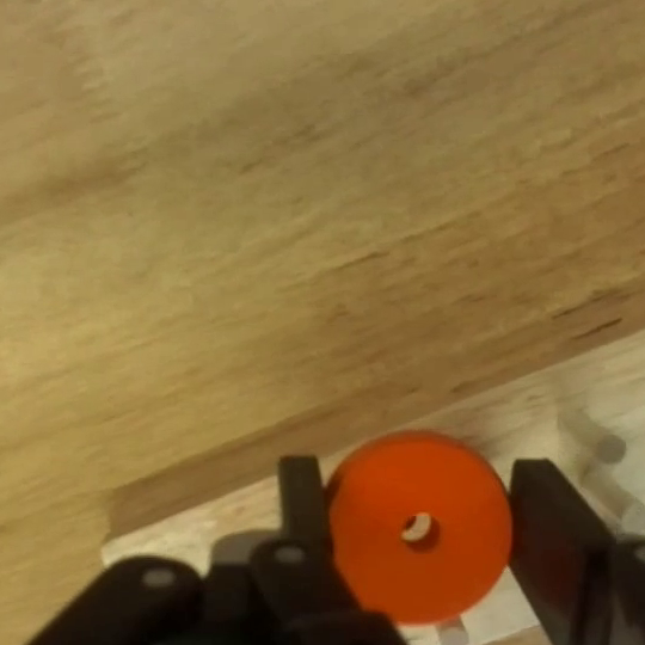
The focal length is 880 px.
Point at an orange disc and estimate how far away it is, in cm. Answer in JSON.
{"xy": [421, 516], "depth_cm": 16.9}
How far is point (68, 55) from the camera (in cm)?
19.2
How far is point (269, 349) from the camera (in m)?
0.200
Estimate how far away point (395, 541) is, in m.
0.166
